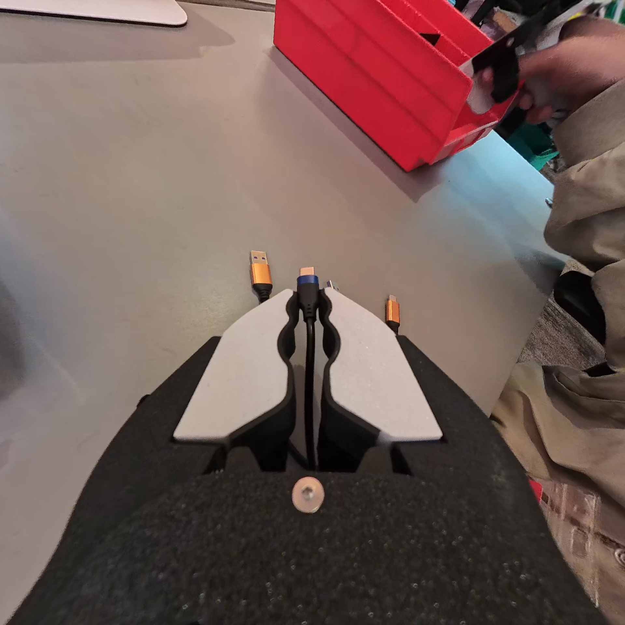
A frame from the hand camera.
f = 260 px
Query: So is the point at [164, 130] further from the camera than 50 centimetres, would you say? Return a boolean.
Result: false
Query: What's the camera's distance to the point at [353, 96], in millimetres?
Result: 323 millimetres
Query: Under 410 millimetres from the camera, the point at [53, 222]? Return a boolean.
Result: true
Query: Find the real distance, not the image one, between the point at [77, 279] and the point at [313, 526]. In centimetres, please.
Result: 19.0 centimetres
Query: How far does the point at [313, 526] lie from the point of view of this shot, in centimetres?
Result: 4.5 centimetres
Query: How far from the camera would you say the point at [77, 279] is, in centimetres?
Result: 15.8 centimetres
